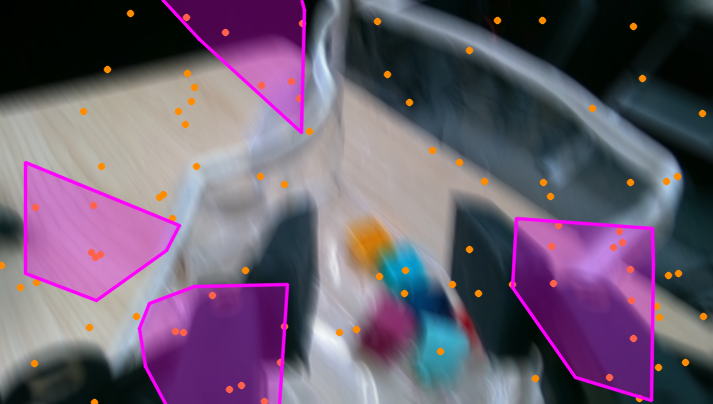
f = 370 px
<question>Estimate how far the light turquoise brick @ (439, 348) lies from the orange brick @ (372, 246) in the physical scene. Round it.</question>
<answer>Around 10 cm, point to point.</answer>
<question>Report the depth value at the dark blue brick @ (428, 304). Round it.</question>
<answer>Its depth is about 29 cm.</answer>
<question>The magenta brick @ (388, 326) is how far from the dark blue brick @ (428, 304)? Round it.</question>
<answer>Best guess: 4 cm.</answer>
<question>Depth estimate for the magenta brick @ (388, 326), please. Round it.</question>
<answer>It's roughly 27 cm from the lens.</answer>
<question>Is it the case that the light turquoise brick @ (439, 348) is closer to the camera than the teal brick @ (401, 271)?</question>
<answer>Yes</answer>
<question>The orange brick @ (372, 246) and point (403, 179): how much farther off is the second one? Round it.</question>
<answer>Close to 10 cm.</answer>
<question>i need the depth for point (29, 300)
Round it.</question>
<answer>The camera is 27 cm from point (29, 300).</answer>
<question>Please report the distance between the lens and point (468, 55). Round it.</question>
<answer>Approximately 23 cm.</answer>
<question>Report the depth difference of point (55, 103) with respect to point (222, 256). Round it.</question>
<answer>Approximately 10 cm.</answer>
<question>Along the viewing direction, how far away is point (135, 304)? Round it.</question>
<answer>It's about 28 cm away.</answer>
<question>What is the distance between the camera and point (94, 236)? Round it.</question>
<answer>The depth is 31 cm.</answer>
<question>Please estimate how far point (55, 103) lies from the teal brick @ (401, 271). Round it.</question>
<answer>43 cm or so.</answer>
